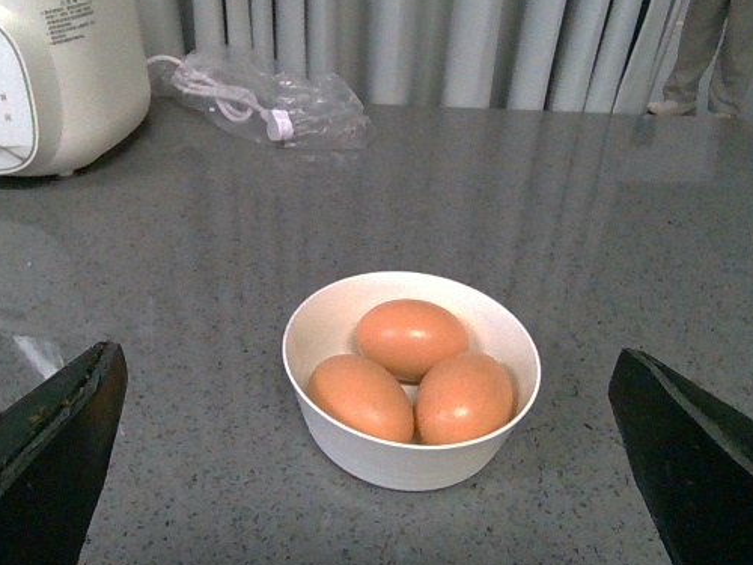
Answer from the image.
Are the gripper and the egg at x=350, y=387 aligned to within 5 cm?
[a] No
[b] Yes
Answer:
[a] No
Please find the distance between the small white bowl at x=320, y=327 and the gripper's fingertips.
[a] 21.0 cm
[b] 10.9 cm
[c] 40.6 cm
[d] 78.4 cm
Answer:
[a] 21.0 cm
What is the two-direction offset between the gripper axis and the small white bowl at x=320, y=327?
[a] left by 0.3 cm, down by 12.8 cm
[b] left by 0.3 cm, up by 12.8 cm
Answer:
[a] left by 0.3 cm, down by 12.8 cm
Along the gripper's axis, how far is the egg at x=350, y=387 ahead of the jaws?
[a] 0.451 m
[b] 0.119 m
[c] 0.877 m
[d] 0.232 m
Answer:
[b] 0.119 m
